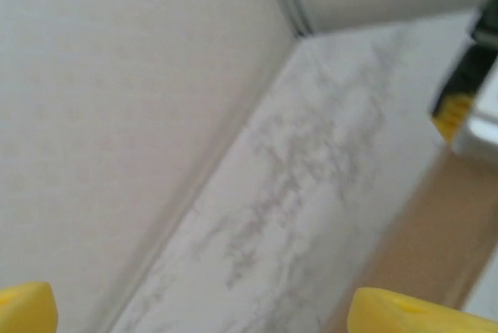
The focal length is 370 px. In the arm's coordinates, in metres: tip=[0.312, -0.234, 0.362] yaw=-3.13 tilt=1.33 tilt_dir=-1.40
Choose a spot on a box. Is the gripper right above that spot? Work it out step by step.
Box: pixel (429, 276)
Spot straight below the gripper: below the image
Offset right in the image ≈ 0.052 m
Offset up in the image ≈ 0.062 m
Image right, in the arm's axes = (cos(yaw), sin(yaw)) = (cos(-3.13), sin(-3.13)) = (-1.000, -0.012)
Image up, in the arm's axes = (-sin(yaw), cos(yaw)) = (0.012, -1.000)
Move = offset right × image right + offset up × image up = 0.052 × (-1.000, -0.012) + 0.062 × (0.012, -1.000) = (-0.051, -0.063) m
Target = tip + move = (0.312, -0.234) + (-0.051, -0.063) = (0.261, -0.297) m
Distance to move = √((-0.051)² + (-0.063)²) = 0.081 m
Lined up (within 0.02 m)? 0.081 ≥ 0.02, so no
